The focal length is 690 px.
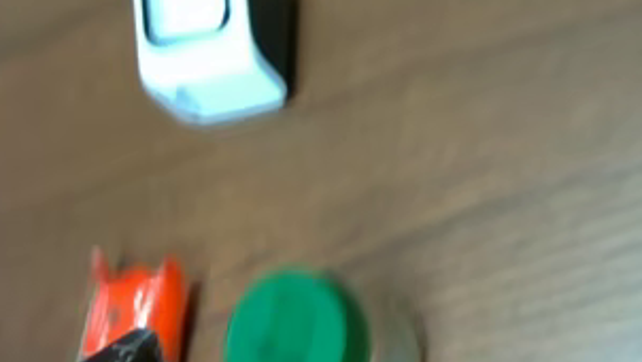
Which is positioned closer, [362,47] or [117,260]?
[362,47]

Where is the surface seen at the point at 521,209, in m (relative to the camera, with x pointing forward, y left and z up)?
(0.362, -0.108, -0.015)

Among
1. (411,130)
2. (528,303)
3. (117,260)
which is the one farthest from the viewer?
(117,260)

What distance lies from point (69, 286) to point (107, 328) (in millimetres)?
104

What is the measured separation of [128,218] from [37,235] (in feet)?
0.31

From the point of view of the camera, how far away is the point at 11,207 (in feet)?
1.96

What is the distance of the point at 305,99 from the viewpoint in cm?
46.6

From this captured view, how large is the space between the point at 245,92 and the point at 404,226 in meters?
0.14

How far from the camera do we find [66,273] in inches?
21.10

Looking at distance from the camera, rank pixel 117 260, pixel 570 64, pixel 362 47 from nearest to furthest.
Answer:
1. pixel 570 64
2. pixel 362 47
3. pixel 117 260

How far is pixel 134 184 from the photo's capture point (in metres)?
0.53

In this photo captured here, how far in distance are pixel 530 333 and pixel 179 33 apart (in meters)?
0.28

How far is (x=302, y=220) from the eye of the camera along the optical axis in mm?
437

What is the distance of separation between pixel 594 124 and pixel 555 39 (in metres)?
0.06

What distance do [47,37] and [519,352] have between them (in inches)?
20.18

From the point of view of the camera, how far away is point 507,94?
0.39 m

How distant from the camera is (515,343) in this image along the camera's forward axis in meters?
0.34

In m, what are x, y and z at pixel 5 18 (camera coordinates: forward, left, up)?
(0.639, 0.277, 0.146)

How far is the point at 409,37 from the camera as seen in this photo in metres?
0.43

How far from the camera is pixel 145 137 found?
539mm

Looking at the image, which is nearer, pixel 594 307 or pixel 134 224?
pixel 594 307

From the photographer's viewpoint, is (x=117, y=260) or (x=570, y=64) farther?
(x=117, y=260)

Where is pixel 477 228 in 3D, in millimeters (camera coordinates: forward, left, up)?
(373, -86, -26)
